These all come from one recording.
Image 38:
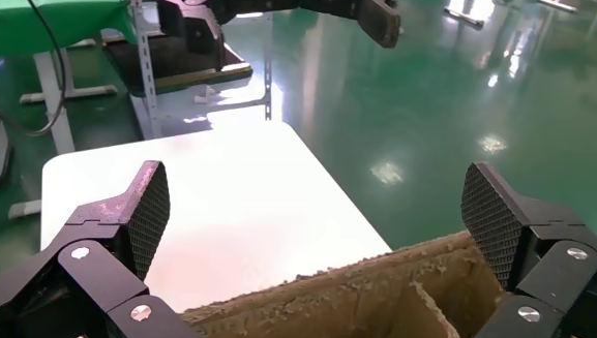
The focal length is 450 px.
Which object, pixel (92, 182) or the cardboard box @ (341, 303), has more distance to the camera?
pixel (92, 182)
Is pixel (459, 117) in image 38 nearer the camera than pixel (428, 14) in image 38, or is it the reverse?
pixel (459, 117) in image 38
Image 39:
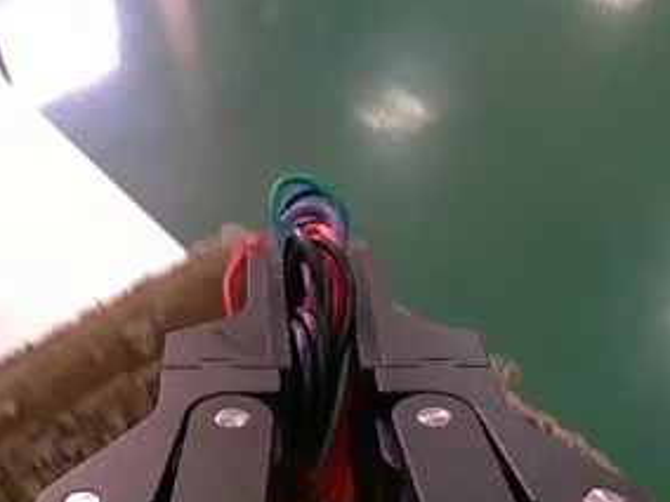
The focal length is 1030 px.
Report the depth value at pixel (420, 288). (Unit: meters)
1.57 m
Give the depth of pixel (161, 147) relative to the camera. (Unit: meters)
1.88 m
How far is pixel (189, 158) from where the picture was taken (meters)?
1.85 m
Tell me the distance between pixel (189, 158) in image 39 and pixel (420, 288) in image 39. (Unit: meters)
0.53 m
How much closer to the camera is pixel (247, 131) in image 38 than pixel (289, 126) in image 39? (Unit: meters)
0.77 m
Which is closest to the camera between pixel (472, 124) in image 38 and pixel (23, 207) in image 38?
pixel (23, 207) in image 38
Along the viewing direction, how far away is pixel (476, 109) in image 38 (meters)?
2.74 m
